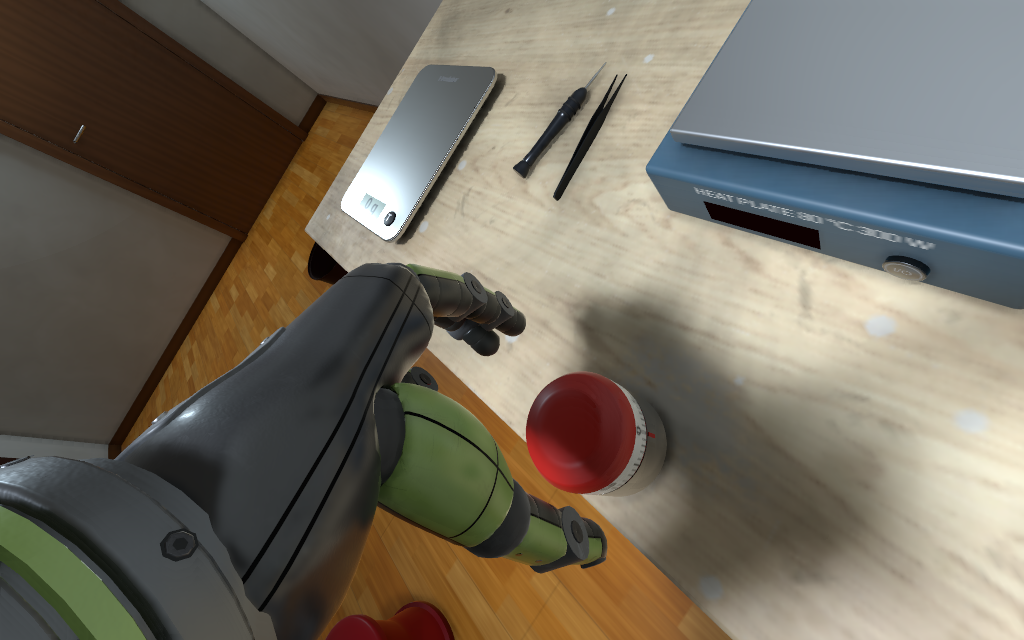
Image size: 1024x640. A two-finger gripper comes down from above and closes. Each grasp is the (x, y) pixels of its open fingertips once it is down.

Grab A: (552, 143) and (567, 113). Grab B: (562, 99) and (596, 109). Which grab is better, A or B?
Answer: B

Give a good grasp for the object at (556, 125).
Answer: [[555, 108], [587, 122]]

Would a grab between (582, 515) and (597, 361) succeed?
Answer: Yes

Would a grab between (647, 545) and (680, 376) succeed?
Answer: No

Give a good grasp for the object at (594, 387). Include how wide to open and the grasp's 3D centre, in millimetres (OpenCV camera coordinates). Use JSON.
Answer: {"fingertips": [[578, 513], [617, 364]], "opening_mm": 83, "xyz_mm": [48, 64, 238]}

